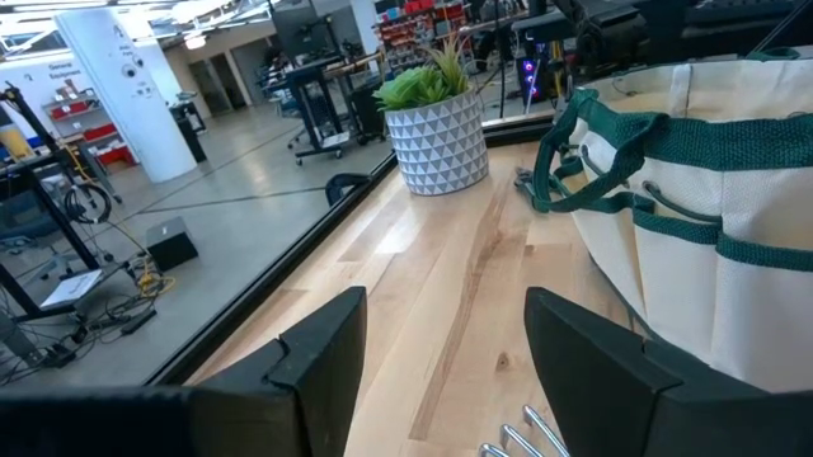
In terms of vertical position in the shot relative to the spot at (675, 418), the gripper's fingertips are further up.
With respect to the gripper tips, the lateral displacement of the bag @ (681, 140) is 104 mm to the right.
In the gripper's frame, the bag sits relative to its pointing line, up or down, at 33 mm up.
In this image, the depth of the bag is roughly 172 mm.
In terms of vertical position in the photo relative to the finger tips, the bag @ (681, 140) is further up.
